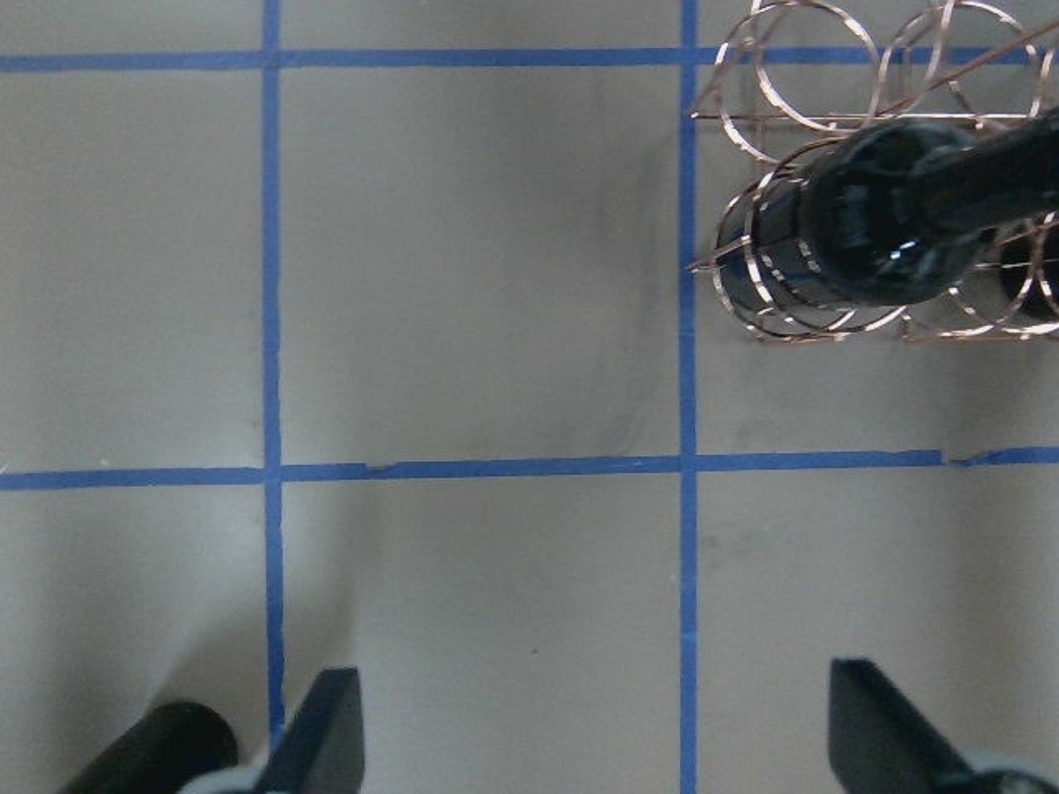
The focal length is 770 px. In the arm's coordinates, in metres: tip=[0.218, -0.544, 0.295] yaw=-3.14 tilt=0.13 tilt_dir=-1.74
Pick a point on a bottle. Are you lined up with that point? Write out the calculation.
Bottle: at (881, 224)
Where the gripper would land: (545, 511)
Gap right in the picture ≈ 0.116 m
Gap up in the picture ≈ 0.124 m
Picture right, in the arm's axes = (cos(yaw), sin(yaw)) = (cos(-3.14), sin(-3.14)) = (-1.000, -0.002)
Picture up, in the arm's axes = (-sin(yaw), cos(yaw)) = (0.002, -1.000)
Move = gap right · picture right + gap up · picture up = 0.116 · (-1.000, -0.002) + 0.124 · (0.002, -1.000) = (-0.116, -0.124) m
Goal = tip + move = (0.218, -0.544) + (-0.116, -0.124) = (0.102, -0.668) m
Length of the move = √((-0.116)² + (-0.124)²) = 0.170 m
Lined up (within 0.02 m)? 0.170 ≥ 0.02, so no
